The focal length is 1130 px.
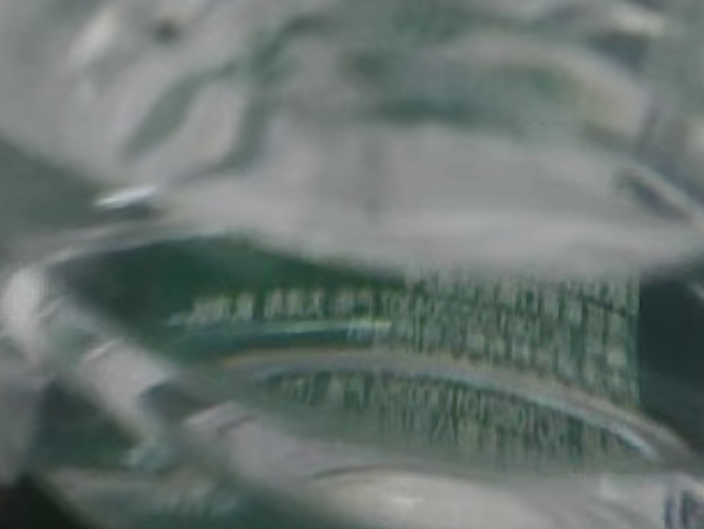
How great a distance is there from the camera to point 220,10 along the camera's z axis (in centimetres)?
26.3

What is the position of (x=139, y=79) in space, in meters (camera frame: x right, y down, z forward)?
(-0.045, -0.039, 0.241)

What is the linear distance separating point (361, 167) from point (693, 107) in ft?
0.265

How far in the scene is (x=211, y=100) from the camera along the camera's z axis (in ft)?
0.781

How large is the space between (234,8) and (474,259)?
0.316ft

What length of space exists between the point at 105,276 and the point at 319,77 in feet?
0.247

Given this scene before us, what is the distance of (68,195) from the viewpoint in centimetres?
21.1

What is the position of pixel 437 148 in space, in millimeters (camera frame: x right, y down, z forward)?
(18, -24, 233)

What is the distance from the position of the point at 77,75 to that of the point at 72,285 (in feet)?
0.213

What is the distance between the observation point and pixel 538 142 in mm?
238

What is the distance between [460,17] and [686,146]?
0.206 feet

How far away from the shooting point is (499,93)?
249 mm

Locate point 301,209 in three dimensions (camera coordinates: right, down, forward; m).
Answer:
(-0.010, -0.010, 0.213)

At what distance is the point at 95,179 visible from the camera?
0.215 metres

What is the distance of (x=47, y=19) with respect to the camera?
0.253m

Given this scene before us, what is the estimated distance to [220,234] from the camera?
0.206 meters

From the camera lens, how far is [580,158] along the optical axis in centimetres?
23.5
